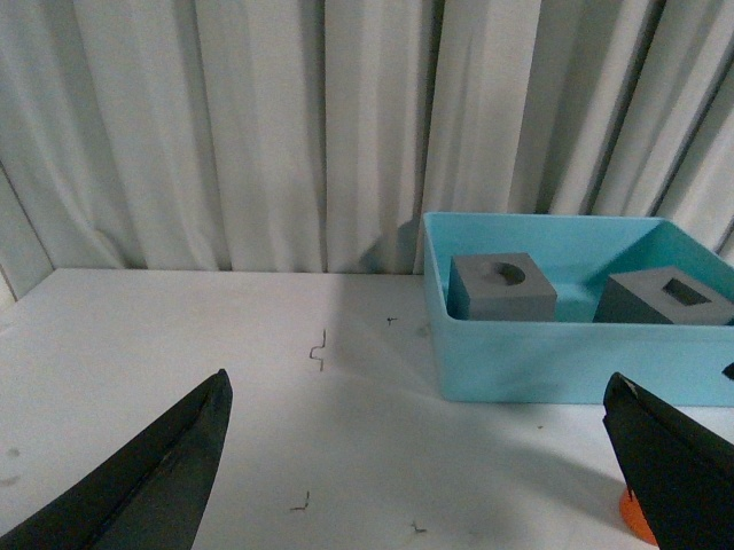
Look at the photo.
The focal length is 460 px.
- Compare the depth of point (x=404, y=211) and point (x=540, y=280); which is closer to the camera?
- point (x=540, y=280)
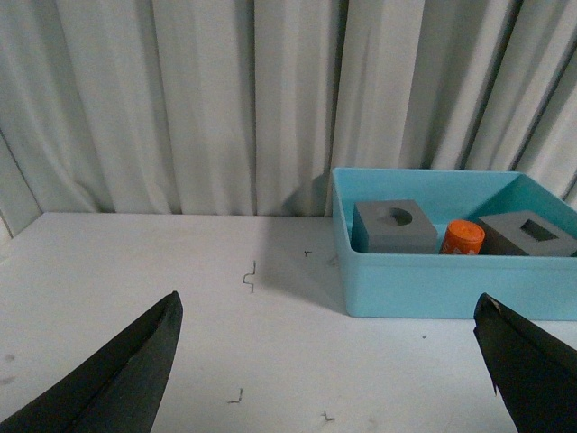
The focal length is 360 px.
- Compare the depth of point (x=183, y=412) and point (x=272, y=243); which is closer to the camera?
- point (x=183, y=412)
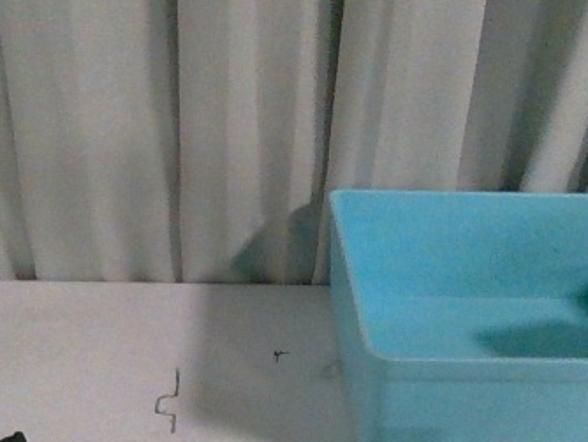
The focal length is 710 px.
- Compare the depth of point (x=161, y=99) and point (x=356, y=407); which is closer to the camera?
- point (x=356, y=407)
